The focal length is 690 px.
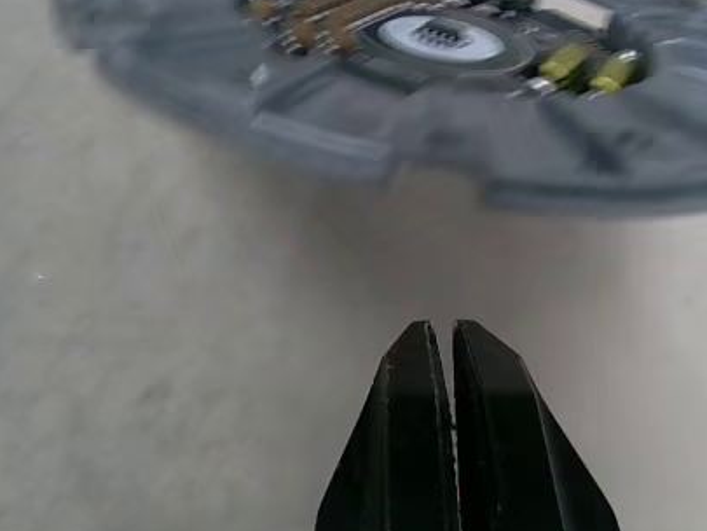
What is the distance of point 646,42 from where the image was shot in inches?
3.97

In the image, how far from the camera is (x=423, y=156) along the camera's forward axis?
80 millimetres

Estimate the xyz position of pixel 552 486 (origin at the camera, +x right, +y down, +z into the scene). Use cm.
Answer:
(1.9, 2.1, 6.6)

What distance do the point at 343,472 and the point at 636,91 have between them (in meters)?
0.063

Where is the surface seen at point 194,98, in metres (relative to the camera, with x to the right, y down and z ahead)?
(-0.018, -0.019, 0.078)

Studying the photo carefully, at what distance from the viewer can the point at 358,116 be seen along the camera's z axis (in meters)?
0.081

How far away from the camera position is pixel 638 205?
0.081 meters

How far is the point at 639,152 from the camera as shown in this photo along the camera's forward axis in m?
0.081

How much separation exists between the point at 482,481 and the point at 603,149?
1.61 inches

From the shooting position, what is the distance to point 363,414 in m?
0.081

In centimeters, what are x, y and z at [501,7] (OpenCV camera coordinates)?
(2.8, -4.9, 12.8)

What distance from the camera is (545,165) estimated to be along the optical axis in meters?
0.080

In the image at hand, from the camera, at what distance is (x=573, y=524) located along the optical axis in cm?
6.3

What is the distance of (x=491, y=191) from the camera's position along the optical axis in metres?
0.082
